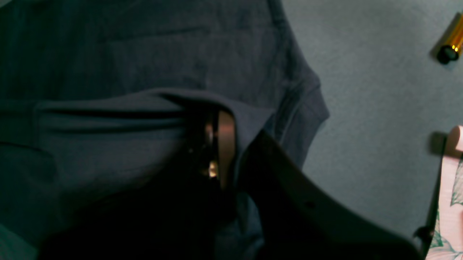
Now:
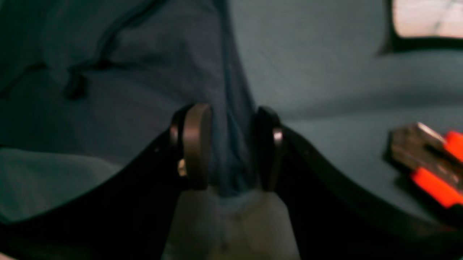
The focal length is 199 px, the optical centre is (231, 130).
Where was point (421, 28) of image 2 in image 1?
out of view
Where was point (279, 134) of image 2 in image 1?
moved
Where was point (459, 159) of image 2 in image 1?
out of view
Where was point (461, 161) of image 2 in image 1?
out of view
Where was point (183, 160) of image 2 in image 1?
moved
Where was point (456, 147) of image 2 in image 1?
out of view
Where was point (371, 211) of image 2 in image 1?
on the gripper
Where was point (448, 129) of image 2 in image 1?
out of view
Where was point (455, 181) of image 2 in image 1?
out of view
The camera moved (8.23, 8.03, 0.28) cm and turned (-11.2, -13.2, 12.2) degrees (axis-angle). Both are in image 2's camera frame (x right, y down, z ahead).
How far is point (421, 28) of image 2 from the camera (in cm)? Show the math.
Match in image 1: out of view, so can't triangulate
Depth by eye: about 9.0 cm
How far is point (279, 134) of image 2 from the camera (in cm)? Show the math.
Match in image 1: it moved, so can't triangulate
Depth by eye: about 8.5 cm
